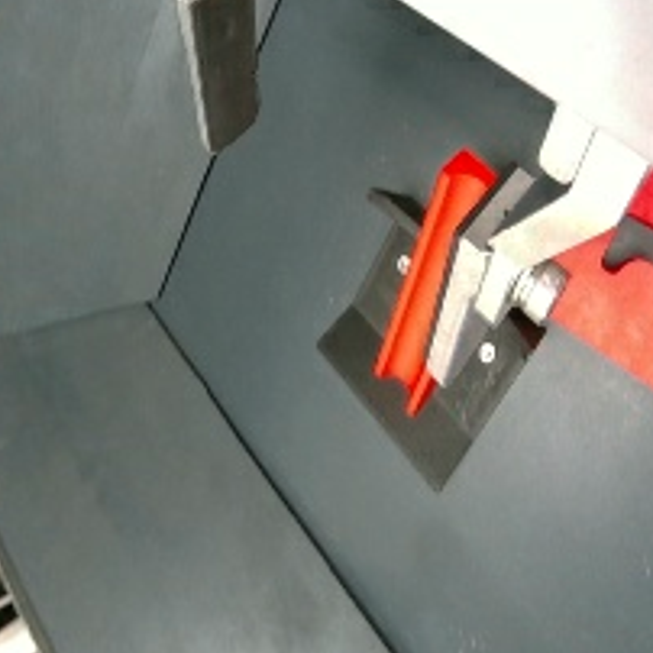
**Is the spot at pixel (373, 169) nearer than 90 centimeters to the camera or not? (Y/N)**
Y

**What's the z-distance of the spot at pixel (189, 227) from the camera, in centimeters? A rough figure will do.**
49 centimeters

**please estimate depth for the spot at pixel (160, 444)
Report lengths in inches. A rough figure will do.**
18 inches

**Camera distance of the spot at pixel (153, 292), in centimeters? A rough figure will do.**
50 centimeters

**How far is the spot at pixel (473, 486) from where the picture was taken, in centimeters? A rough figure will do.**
38 centimeters

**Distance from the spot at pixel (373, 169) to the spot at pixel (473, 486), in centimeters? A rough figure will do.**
19 centimeters

